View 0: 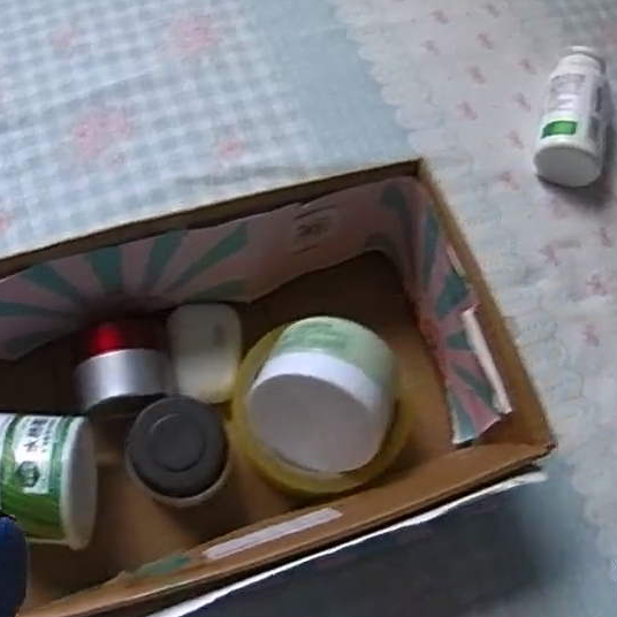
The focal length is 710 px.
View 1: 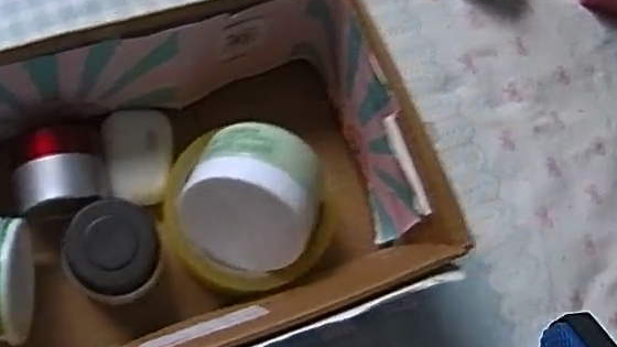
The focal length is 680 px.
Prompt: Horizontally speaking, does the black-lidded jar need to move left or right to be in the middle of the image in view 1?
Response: Right.

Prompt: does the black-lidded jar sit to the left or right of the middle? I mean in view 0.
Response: Left.

